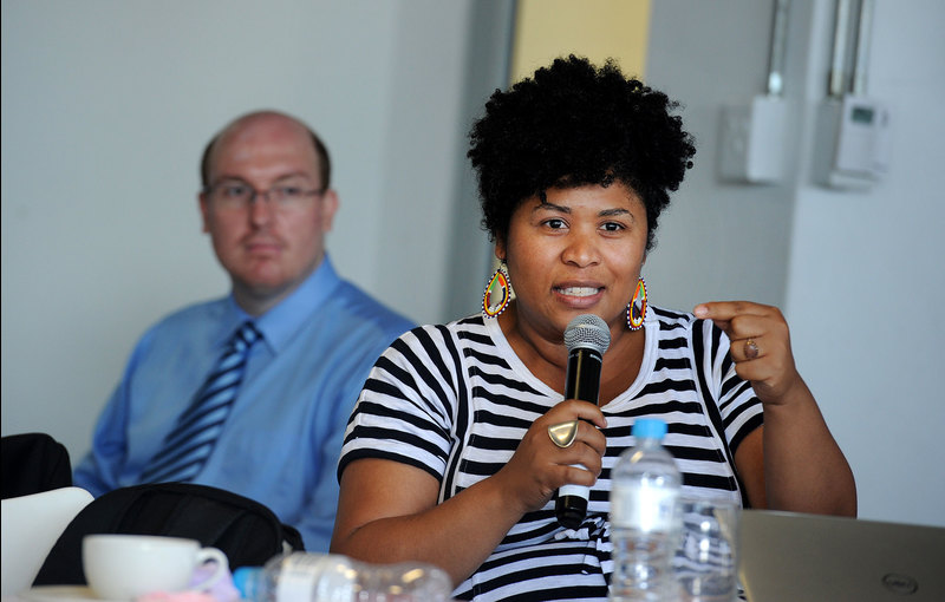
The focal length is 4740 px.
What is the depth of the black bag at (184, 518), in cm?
506.5
